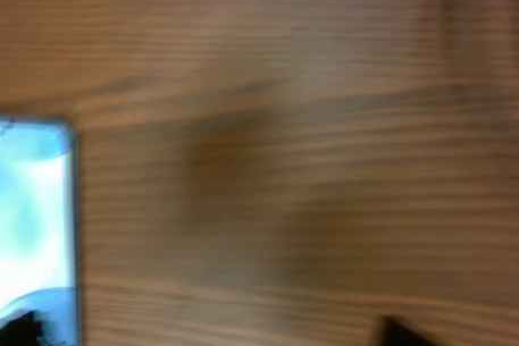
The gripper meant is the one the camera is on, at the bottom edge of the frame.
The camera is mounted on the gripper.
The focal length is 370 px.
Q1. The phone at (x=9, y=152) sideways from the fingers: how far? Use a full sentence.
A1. I need to move sideways to line up with the phone, and the move is 4.6 inches to the left.

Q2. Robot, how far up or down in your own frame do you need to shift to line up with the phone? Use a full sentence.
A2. The gripper's vertical error to the phone, expressed in its own frame, is 0.3 inches up.

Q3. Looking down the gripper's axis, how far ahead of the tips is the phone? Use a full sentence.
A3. In the gripper's forward direction, the gap from the tips to the phone measures 5.0 inches.

